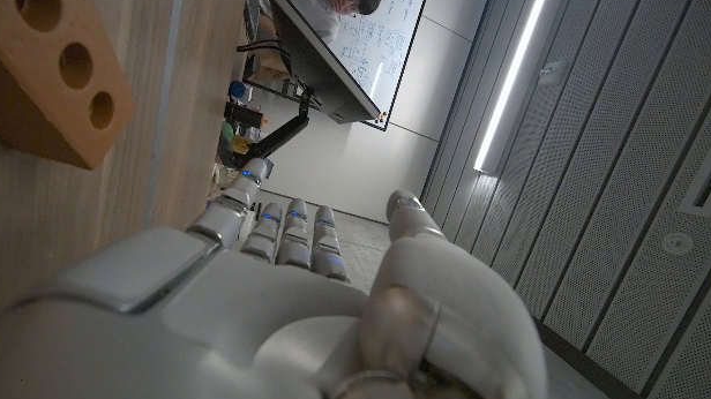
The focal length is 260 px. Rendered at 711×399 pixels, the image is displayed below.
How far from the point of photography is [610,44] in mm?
1333

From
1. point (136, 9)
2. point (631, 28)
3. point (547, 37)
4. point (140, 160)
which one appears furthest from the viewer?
point (547, 37)

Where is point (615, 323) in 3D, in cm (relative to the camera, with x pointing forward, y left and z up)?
(106.8, -106.3, -47.0)

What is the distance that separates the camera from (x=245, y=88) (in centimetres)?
102.5

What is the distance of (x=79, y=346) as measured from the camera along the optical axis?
4.1 centimetres

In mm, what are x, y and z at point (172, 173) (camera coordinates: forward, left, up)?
(346, 253, 33)

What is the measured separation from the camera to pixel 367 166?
2.386 m

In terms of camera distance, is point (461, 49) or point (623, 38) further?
point (461, 49)

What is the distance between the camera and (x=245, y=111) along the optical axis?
59.3 cm

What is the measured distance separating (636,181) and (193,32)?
160.0 centimetres

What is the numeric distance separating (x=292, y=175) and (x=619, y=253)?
206.8 centimetres

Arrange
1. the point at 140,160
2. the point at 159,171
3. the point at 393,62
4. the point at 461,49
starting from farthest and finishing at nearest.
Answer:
the point at 461,49, the point at 393,62, the point at 159,171, the point at 140,160

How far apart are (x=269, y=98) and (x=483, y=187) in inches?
68.12

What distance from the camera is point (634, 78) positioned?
1.206 metres

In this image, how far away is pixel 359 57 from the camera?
2.004m

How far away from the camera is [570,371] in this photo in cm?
111.1

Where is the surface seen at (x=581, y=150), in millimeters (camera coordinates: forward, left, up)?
(1344, -1147, 230)

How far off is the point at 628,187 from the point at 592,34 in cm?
82.6

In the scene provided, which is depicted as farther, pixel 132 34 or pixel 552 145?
pixel 552 145

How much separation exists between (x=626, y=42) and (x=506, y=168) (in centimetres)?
74.2

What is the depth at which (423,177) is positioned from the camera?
2529 mm

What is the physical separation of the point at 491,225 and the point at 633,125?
80.3 centimetres
